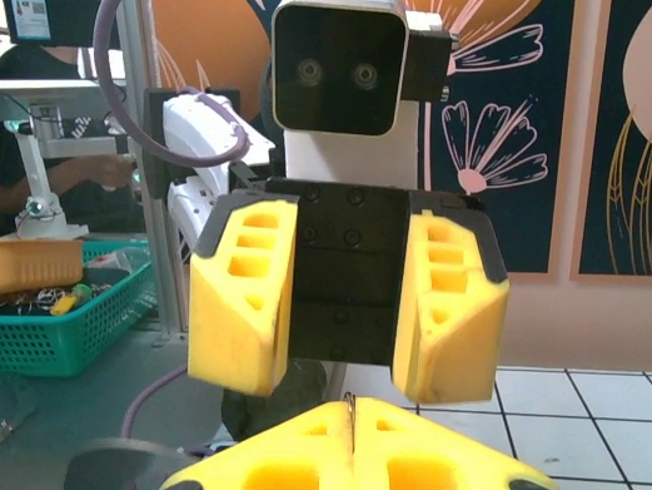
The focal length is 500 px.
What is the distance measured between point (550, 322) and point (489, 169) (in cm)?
24.5

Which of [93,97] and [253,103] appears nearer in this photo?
[253,103]

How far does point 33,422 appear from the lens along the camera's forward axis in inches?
23.45

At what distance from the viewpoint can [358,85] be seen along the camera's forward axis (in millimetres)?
166

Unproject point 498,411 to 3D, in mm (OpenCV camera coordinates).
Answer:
(205, 198, 578)

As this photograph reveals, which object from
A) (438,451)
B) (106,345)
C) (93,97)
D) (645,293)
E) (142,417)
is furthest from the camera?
(93,97)

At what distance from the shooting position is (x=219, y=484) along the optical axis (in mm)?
64

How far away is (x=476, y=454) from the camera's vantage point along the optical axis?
69 millimetres

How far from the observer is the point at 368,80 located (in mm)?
164

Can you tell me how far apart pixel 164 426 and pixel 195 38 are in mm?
515

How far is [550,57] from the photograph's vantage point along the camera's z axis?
2.046 feet

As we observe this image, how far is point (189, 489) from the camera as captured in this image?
6.3 cm

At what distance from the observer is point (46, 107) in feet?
2.677

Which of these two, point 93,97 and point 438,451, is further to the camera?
point 93,97

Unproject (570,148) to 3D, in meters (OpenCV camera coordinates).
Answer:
(0.329, -0.130, 0.652)

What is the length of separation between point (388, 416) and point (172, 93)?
0.466m

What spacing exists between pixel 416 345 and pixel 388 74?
0.093m

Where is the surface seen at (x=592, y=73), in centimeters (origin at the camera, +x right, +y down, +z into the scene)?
(34.3, -22.1, 62.1)

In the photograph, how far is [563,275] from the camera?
27.52 inches

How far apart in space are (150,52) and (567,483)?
2.418ft

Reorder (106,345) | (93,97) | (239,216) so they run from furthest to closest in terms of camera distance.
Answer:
(93,97) → (106,345) → (239,216)

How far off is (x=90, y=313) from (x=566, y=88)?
0.704 metres

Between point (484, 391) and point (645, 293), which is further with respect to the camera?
point (645, 293)
